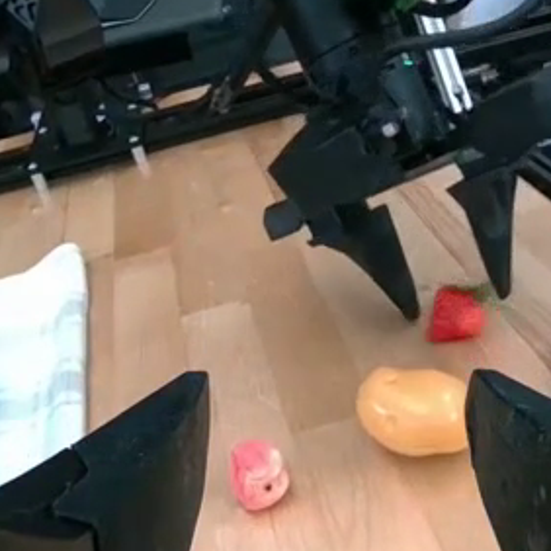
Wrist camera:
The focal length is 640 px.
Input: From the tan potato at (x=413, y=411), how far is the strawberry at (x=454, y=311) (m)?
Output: Roughly 0.088 m.
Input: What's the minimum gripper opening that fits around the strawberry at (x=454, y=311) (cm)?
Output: Close to 3.0 cm.
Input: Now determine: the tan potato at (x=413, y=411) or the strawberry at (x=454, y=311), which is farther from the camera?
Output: The strawberry, it's more distant.
